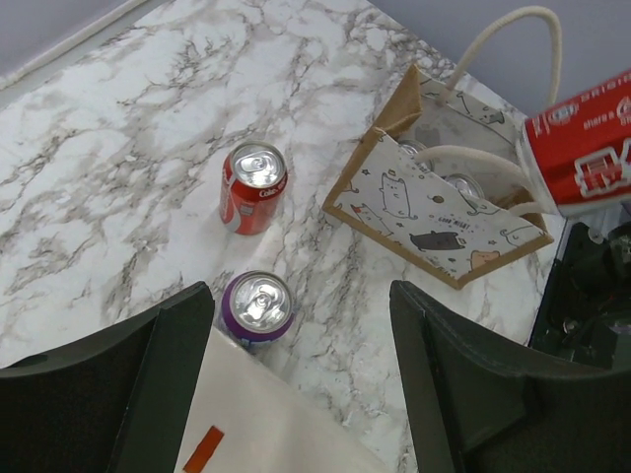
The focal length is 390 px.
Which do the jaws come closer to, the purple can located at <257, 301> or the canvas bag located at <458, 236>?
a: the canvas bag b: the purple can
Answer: b: the purple can
